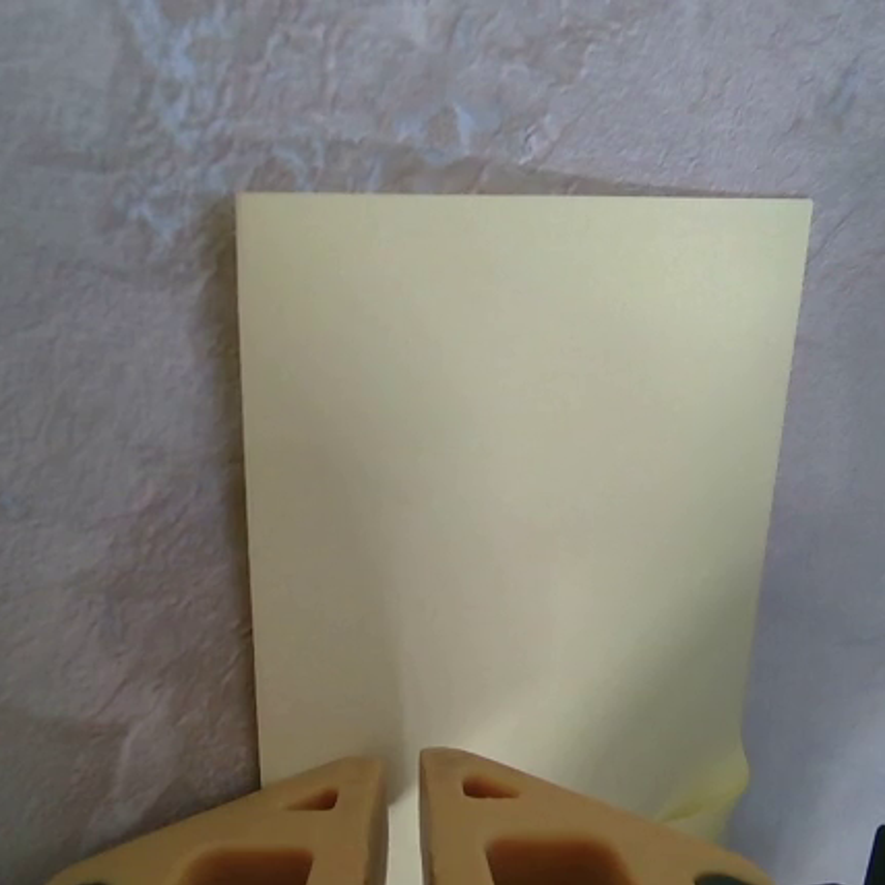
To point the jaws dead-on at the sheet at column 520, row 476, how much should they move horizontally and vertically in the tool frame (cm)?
1.5cm to the right, 3.2cm up
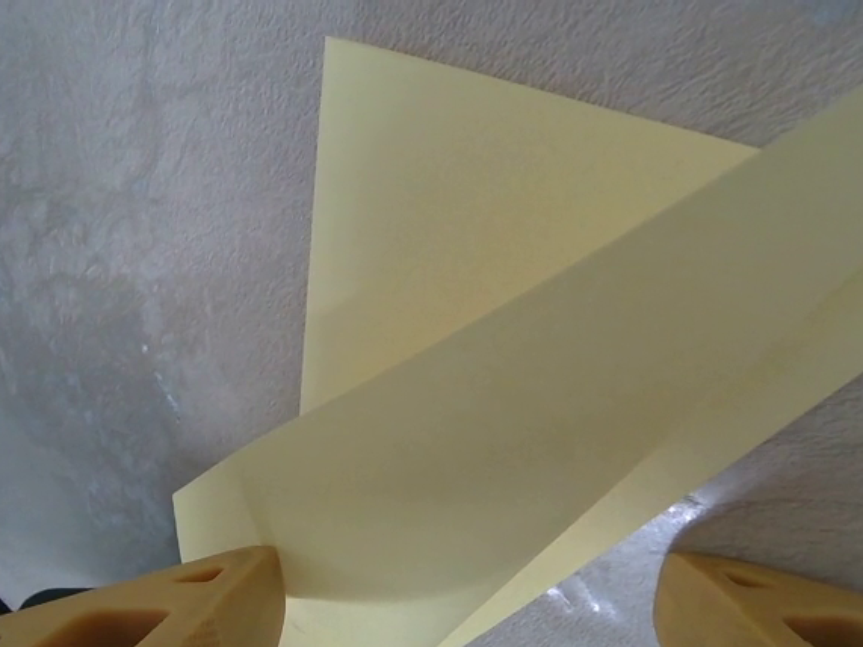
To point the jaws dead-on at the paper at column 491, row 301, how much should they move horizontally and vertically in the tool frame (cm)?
0.2cm to the right, 4.1cm up
